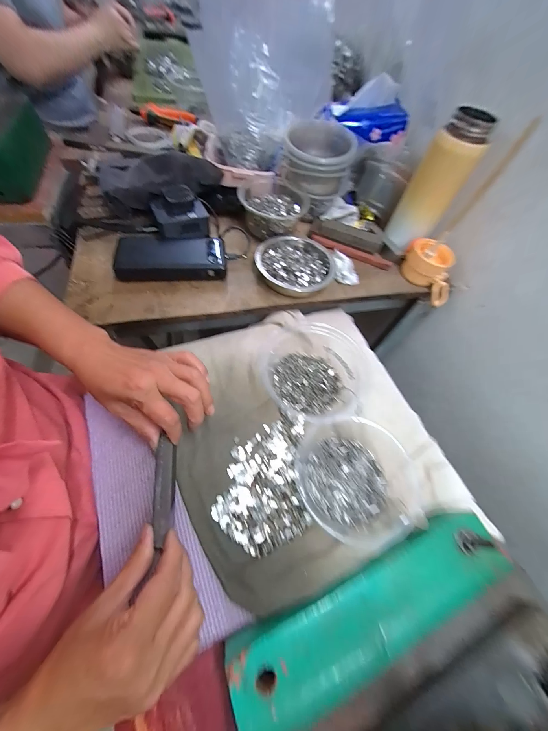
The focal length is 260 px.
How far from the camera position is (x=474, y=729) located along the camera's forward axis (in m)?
0.159

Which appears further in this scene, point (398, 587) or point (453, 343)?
point (453, 343)

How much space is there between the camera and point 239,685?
179 millimetres

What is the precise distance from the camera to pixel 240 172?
1.527ft

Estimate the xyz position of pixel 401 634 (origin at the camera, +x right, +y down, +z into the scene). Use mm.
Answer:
(98, 206, 198)

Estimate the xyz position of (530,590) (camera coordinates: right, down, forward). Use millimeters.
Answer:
(213, 187, 214)

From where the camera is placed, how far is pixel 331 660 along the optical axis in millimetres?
188

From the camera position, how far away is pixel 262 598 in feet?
0.737

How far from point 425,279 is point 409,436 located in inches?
10.68

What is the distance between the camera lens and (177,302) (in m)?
0.369

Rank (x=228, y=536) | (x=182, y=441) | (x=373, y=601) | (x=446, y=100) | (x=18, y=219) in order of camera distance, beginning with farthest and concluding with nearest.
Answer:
(x=18, y=219) > (x=446, y=100) > (x=182, y=441) > (x=228, y=536) > (x=373, y=601)

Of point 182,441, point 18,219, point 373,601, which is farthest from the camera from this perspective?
point 18,219

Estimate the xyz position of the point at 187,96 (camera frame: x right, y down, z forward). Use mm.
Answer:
(-238, -740, 712)

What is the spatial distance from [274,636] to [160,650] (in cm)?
8.2

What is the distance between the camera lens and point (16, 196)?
47.0 cm

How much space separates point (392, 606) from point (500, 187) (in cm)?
47.9

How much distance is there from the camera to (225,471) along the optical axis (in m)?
0.287

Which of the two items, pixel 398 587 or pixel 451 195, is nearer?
pixel 398 587

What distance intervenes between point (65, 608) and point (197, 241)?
468 mm

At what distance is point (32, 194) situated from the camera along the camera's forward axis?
469mm

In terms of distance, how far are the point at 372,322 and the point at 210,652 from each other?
60.7 centimetres

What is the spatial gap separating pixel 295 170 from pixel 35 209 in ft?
1.606

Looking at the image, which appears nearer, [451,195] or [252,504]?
[252,504]
